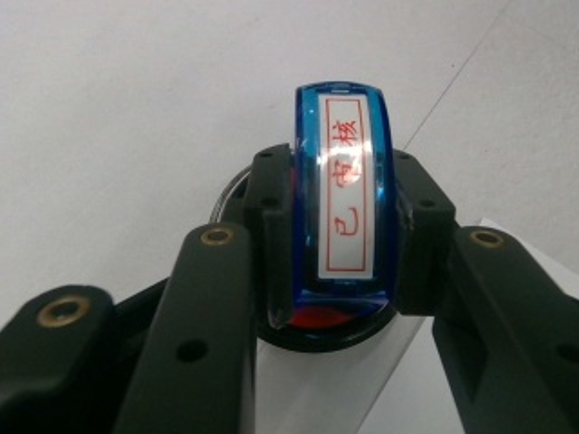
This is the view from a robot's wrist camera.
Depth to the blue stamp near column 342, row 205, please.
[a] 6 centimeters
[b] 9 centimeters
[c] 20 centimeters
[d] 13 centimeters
b
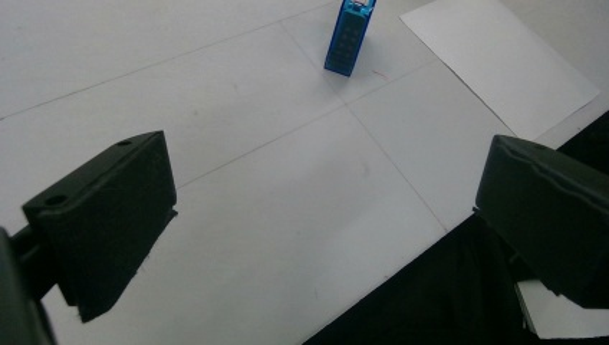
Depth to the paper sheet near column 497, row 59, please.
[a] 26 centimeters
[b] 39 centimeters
a
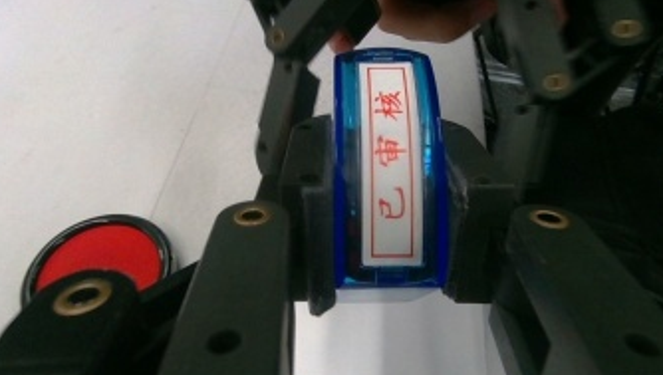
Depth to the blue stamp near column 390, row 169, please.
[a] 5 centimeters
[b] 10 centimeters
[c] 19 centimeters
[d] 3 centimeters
b
